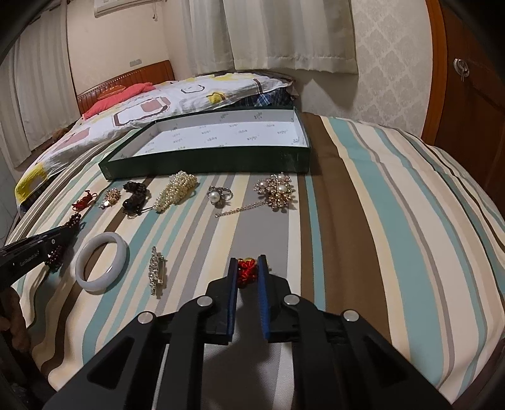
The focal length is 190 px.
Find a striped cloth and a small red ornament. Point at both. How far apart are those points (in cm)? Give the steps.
Striped cloth: at (390, 232), depth ≈ 14.3 cm
Small red ornament: at (248, 268), depth ≈ 12.1 cm
Difference across the image ≈ 13.4 cm
Depth difference = 14.3 − 12.1 = 2.2 cm
Distance = √(difference across the image² + depth difference²) = √(13.4² + 2.2²) = 13.6 cm
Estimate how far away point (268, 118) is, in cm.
36.2
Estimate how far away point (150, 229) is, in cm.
17.7
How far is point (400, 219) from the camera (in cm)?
15.2
